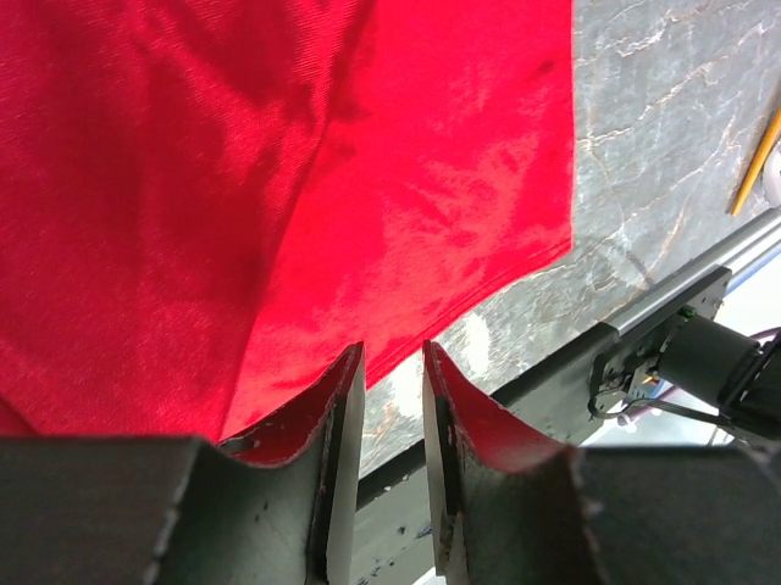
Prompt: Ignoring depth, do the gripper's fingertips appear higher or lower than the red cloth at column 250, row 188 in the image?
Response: Lower.

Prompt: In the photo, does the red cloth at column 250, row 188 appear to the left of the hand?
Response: Yes.

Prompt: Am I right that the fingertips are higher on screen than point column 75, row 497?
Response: Yes.

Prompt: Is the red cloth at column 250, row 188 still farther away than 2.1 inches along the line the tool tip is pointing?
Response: No.

